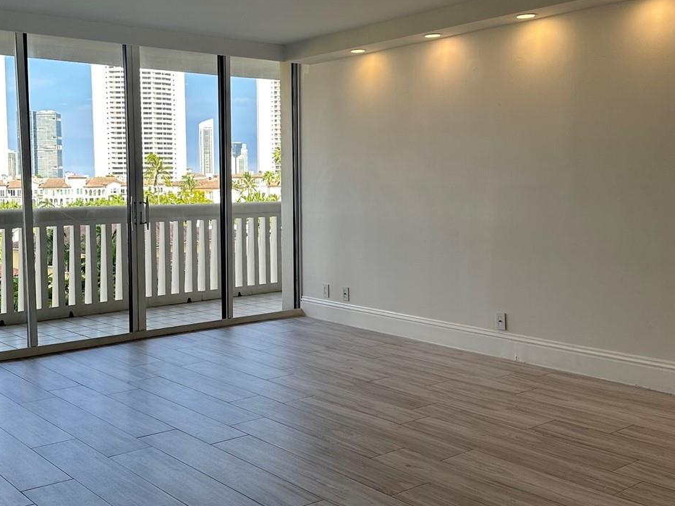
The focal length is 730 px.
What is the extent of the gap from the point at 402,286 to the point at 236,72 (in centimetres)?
237

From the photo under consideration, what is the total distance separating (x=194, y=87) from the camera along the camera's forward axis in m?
6.06

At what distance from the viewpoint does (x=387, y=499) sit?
114 inches

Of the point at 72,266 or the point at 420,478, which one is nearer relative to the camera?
the point at 420,478

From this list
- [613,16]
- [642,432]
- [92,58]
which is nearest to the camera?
[642,432]

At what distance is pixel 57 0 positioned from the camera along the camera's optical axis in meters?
4.64

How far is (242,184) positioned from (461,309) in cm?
229

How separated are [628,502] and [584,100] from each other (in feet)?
8.68

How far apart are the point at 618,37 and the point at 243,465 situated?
3343 mm

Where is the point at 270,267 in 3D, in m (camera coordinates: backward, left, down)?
(-7.05, 0.66, 0.13)

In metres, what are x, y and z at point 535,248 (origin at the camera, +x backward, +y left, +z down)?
(-5.00, -1.32, -0.04)

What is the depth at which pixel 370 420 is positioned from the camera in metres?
3.85

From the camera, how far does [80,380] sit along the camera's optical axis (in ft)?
15.1

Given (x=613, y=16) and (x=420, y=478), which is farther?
(x=613, y=16)

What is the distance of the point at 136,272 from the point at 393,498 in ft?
11.4

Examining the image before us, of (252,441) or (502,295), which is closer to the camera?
(252,441)

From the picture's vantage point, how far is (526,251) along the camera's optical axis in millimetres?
5058

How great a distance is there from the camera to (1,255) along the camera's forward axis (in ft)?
17.2

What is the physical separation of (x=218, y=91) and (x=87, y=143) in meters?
1.28

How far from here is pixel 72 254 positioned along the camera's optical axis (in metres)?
5.50

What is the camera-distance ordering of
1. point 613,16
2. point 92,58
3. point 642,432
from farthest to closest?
1. point 92,58
2. point 613,16
3. point 642,432

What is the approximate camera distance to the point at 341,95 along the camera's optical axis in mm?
6321

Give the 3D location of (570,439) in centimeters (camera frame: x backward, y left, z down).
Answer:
(-360, -111, 89)
